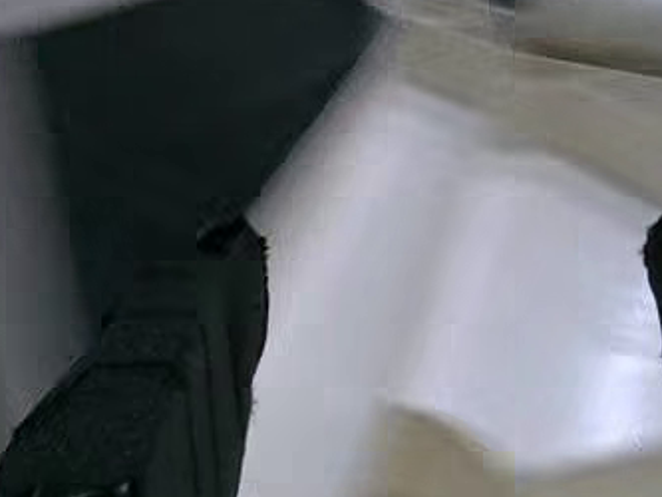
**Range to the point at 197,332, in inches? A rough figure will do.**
3

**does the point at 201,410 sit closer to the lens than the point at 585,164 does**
yes

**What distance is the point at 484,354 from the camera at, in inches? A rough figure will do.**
9

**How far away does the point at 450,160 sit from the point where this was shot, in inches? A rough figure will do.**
12

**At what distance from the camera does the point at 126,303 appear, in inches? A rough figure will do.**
3

